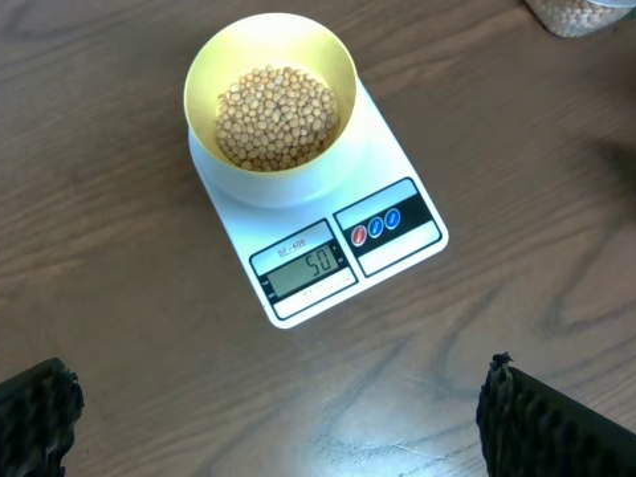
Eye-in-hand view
### distance from camera to pixel [573, 125]? Give it in cm. Tell me briefly.
About 37.0 centimetres from the camera.

### For this image, determine the depth of pixel [292, 306]. Give it in cm. Tell me briefly.
Somewhere near 32.4 centimetres.

### Camera-to-bowl seen at [203, 80] range? Give it in cm. Tell me briefly.
That's 30.3 centimetres.

### In this picture, how far from the camera is the scale seen at [382, 151]? Give it in cm. Tell me briefly.
The camera is 34.1 centimetres from the scale seen at [382, 151].

### What's the camera's distance to pixel [374, 45]? Give it in cm. Tell me briefly.
It's 38.7 centimetres away.

### Looking at this photo, is pixel [66, 68] or pixel [635, 363] farther from where the picture was taken? Tell me briefly.
I think pixel [66, 68].

### How far is pixel [304, 255] from where the picture was taken? Give it in cm. Tell me briefly.
32.8 centimetres or so.

### What's the distance to pixel [1, 290] from the camera position? Give it in cm. Tell me briefly.
34.3 centimetres or so.

